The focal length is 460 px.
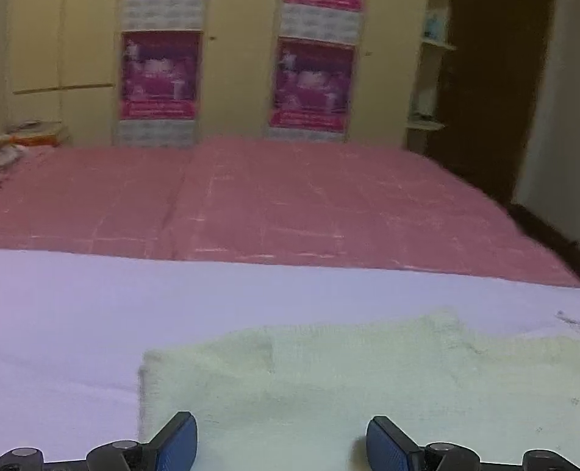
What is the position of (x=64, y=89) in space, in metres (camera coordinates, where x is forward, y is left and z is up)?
(1.891, 1.038, 0.734)

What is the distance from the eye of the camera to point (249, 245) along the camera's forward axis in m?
0.822

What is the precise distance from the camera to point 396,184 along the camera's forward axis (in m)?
1.394

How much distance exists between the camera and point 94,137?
79.75 inches

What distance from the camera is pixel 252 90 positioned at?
2.117 meters

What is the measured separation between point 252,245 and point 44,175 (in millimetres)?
819

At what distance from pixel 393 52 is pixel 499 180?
1.371 metres

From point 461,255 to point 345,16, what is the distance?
156.6 centimetres

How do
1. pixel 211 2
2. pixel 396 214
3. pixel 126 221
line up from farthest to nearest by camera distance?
pixel 211 2 → pixel 396 214 → pixel 126 221

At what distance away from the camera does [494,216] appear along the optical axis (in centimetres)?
129.6

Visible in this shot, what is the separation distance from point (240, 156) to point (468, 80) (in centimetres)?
192.2

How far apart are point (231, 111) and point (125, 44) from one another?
0.606 metres

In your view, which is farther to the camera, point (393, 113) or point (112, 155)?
point (393, 113)

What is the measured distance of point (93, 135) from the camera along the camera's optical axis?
2.022 metres

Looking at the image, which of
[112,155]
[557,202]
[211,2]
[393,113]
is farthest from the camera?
[557,202]

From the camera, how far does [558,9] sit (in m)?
2.501

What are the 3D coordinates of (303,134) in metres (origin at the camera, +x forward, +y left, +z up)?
(2.266, -0.068, 0.514)

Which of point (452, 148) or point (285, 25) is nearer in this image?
point (285, 25)

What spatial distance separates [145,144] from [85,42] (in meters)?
0.599

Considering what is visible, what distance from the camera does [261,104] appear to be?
2158mm

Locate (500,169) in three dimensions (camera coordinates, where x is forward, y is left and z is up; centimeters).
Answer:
(296.3, -147.0, 51.8)

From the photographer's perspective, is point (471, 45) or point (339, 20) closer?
point (339, 20)

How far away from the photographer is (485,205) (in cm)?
138.9
